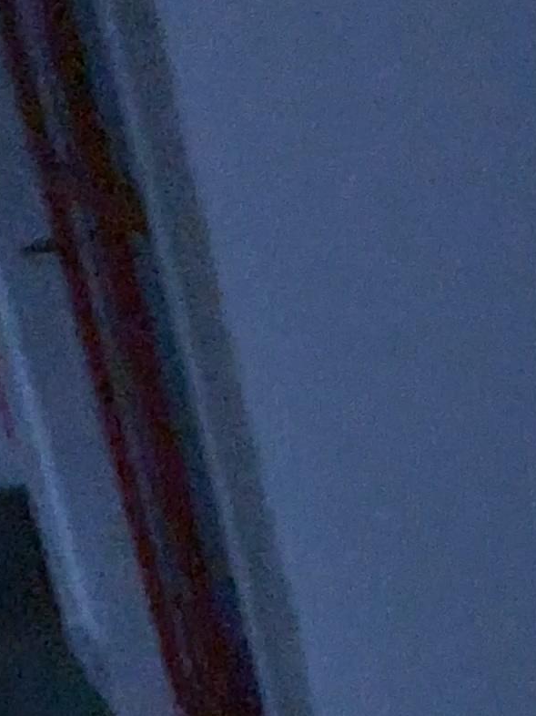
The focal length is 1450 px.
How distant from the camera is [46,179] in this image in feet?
7.47

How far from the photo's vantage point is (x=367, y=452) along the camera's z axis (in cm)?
102

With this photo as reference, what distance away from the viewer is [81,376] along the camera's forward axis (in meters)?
2.45

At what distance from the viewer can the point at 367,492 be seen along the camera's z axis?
1.04m

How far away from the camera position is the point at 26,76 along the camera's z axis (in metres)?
2.19

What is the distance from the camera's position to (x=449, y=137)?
742mm

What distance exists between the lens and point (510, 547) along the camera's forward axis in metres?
0.82

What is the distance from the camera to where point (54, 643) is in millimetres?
3296

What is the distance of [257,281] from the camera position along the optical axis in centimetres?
115
